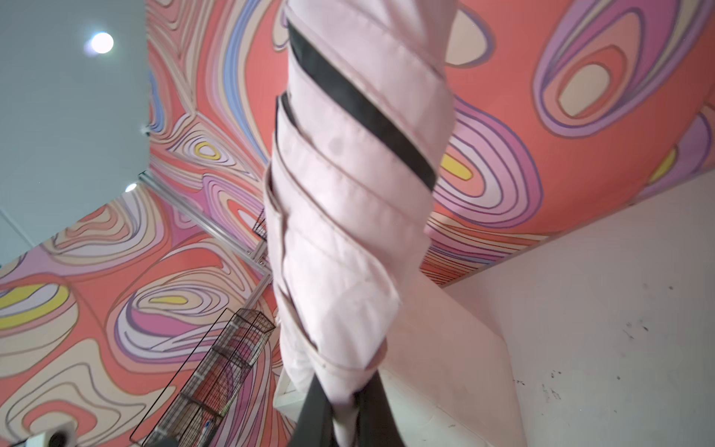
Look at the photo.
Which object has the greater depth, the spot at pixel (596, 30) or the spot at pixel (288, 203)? The spot at pixel (596, 30)
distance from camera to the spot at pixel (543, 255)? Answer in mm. About 464 mm
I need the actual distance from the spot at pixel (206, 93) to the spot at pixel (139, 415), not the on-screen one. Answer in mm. About 798 mm
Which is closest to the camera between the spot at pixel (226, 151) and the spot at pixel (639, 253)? The spot at pixel (639, 253)
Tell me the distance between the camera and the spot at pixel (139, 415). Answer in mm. About 650 mm
